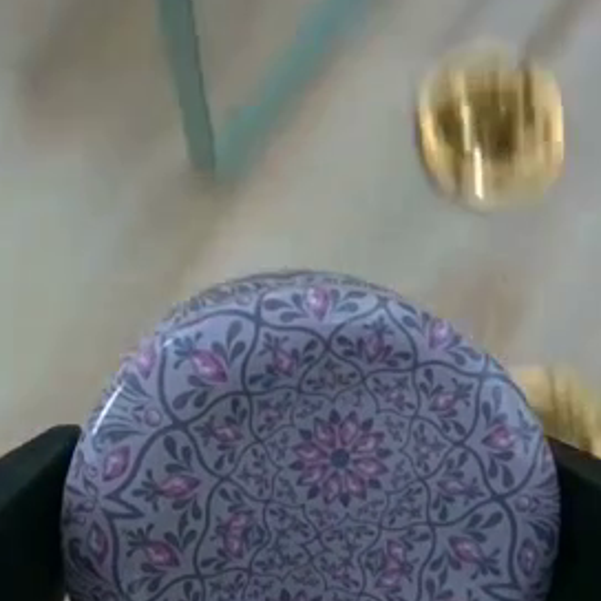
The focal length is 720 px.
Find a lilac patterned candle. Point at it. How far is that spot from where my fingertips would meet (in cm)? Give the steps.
Where the fingertips would meet: at (298, 455), depth ≈ 11.0 cm
Lilac patterned candle: at (310, 500), depth ≈ 8.9 cm
Forward = object depth - fingertip depth = 8.9 - 11.0 = -2.1 cm
Right of the fingertips ≈ 0.0 cm
Down from the fingertips ≈ 0.2 cm
Distance = √(forward² + right² + down²) = √((-2.1)² + 0.0² + 0.2²) = 2.1 cm
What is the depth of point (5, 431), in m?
0.314
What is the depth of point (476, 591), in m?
0.089
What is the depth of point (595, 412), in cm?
31.6
